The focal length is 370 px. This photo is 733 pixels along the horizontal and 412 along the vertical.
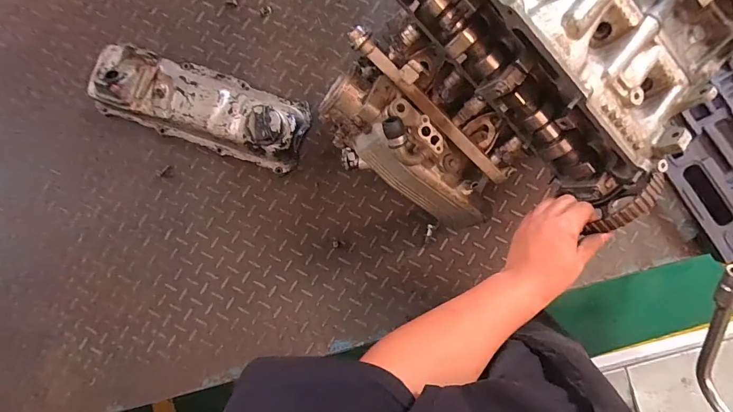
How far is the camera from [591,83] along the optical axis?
0.41 metres

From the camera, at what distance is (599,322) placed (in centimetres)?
131.5

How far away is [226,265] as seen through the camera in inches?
27.87

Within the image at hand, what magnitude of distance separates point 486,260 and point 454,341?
330 millimetres

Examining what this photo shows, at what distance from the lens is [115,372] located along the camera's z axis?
2.404ft

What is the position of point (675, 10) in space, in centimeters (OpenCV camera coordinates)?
(36.3, -23.0, 43.8)

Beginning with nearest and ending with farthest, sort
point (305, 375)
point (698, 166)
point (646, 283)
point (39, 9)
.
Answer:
point (305, 375)
point (698, 166)
point (39, 9)
point (646, 283)

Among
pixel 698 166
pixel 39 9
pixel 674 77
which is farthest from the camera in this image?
pixel 39 9

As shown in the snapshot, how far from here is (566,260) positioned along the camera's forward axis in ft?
1.43

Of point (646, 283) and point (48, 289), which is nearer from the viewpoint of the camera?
point (48, 289)

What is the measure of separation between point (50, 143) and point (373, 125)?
670 millimetres

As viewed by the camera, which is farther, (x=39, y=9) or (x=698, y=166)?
(x=39, y=9)

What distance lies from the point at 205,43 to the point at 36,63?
33.5 cm

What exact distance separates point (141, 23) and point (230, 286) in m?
0.52

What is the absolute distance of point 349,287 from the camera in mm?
687

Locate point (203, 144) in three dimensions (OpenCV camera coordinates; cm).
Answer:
(-30.6, -11.6, 70.1)

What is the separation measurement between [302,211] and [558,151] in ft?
1.42

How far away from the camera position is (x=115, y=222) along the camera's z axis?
0.73m

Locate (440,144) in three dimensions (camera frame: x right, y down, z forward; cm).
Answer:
(10.2, -8.4, 51.1)

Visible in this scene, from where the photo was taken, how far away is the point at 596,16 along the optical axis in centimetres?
39.1

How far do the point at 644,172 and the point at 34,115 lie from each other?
3.334 feet

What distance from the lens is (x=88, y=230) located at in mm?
732

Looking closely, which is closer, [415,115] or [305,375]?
[305,375]
